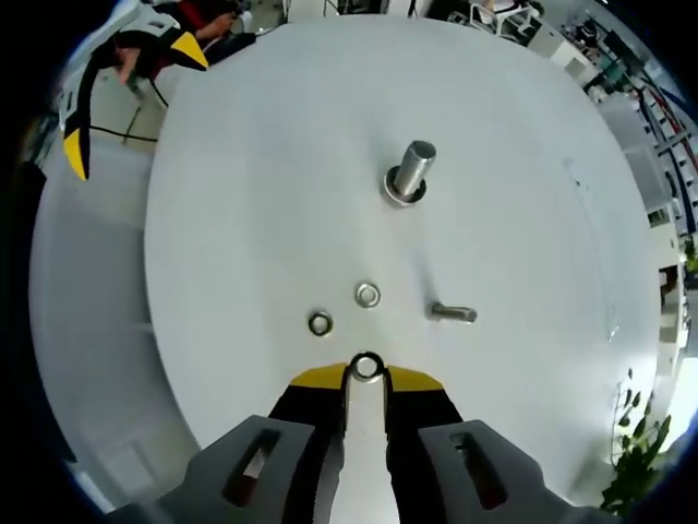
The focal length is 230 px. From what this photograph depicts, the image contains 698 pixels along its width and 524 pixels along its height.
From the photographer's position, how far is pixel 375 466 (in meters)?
0.157

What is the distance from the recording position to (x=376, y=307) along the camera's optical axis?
179mm

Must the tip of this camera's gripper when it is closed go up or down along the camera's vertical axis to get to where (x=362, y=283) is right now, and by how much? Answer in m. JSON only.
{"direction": "up", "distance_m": 0.049}

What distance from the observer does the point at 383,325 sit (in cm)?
17.7

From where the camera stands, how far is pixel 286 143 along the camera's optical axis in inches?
7.76

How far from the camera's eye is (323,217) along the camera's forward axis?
18.8 cm

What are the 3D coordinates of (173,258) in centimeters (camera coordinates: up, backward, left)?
(0.9, -17.7, 18.1)

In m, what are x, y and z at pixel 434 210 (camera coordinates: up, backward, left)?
(0.051, -0.193, -0.069)

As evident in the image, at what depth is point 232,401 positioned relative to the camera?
161mm

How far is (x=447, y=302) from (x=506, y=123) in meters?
0.260

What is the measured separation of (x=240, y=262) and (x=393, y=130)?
0.193 meters

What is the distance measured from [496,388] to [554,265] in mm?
151

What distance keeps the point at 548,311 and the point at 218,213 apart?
0.351m

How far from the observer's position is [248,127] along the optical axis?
19.9 cm

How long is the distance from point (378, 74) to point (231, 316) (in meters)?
0.320

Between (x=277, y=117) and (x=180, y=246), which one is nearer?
(x=180, y=246)

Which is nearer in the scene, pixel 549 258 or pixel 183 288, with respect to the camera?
pixel 183 288

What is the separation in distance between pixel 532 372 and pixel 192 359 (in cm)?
34.4

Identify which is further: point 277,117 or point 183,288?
point 277,117

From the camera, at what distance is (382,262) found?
184mm

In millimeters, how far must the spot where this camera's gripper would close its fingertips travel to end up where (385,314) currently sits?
61

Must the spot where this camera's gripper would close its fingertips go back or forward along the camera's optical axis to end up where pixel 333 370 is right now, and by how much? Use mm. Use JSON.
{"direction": "back", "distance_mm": 27}

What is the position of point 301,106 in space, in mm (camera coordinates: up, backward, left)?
(177, -205, 61)

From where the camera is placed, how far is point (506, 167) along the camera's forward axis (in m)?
0.207

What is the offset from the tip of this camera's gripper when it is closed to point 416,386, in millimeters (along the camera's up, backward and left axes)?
(12, 40, -21)
